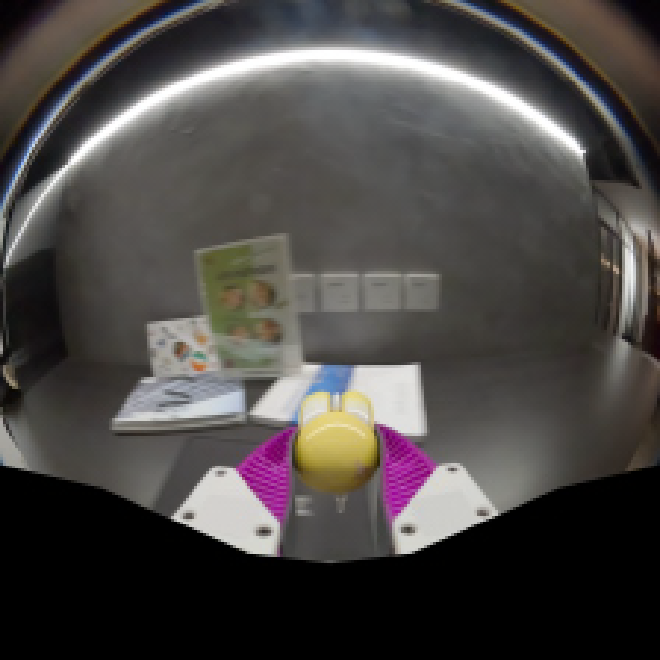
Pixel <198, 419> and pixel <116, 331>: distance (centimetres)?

about 53.4 centimeters

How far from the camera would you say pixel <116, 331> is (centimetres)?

about 62.2 centimeters

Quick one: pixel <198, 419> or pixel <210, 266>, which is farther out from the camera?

pixel <210, 266>

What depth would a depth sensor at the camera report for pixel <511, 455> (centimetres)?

about 30.2 centimeters

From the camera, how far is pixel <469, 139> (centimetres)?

about 48.2 centimeters

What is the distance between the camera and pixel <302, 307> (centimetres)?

about 61.4 centimeters

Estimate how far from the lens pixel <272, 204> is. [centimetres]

about 54.4 centimeters

